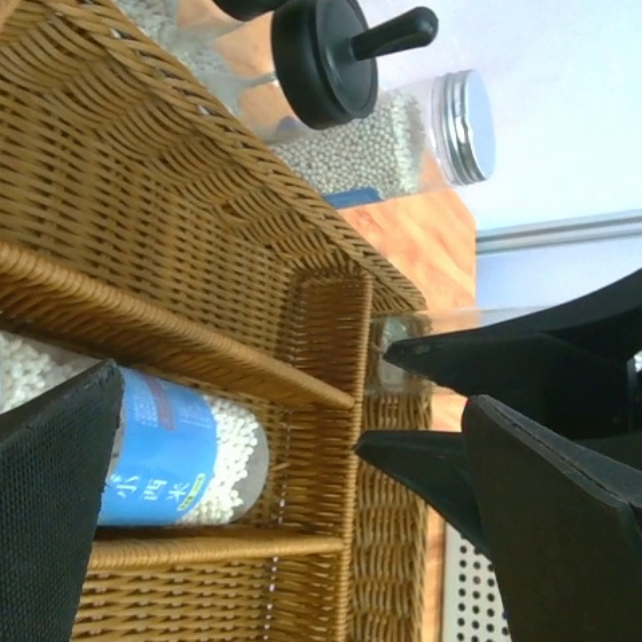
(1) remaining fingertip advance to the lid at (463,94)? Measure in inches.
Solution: ~7.6 inches
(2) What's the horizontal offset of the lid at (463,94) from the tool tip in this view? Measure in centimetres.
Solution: right by 7.9 centimetres
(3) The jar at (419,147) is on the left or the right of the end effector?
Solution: right
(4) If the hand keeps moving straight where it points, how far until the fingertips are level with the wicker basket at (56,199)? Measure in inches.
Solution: ~4.5 inches
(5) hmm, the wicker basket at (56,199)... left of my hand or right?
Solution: left
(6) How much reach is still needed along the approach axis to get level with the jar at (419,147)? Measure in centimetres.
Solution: ~18.2 centimetres
